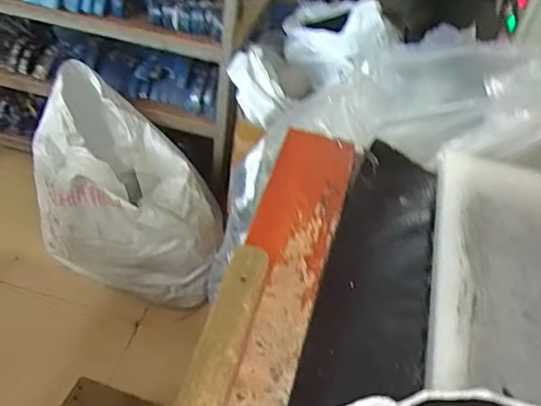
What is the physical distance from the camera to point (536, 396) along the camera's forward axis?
1.840 feet

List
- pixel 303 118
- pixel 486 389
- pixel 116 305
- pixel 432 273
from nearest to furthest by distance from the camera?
pixel 486 389
pixel 432 273
pixel 303 118
pixel 116 305

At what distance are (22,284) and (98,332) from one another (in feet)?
0.907

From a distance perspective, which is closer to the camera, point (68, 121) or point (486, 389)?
point (486, 389)

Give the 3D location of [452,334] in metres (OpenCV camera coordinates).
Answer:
(0.202, 0.146, 0.620)

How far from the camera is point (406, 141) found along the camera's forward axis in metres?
1.090

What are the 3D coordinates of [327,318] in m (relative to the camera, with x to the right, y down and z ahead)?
(0.065, 0.132, 0.637)

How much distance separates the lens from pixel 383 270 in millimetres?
696

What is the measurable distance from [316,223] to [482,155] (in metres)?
0.327

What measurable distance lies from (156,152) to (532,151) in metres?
1.104

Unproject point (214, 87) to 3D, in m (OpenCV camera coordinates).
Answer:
(-0.173, -0.355, 1.710)

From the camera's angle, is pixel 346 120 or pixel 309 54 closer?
pixel 346 120

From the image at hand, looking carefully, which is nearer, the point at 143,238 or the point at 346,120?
the point at 346,120

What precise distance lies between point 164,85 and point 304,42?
45.1 cm

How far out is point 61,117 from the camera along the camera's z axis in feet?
5.048

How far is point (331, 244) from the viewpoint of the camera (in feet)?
2.345

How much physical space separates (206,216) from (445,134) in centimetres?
90.2

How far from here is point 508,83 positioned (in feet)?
2.755

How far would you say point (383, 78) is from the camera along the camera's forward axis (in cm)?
120.1

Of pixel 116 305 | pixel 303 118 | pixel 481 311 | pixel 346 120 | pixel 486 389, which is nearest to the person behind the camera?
pixel 486 389

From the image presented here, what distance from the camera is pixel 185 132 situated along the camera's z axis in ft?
6.021

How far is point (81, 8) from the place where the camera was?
1.509 m

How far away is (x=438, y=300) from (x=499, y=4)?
1158mm
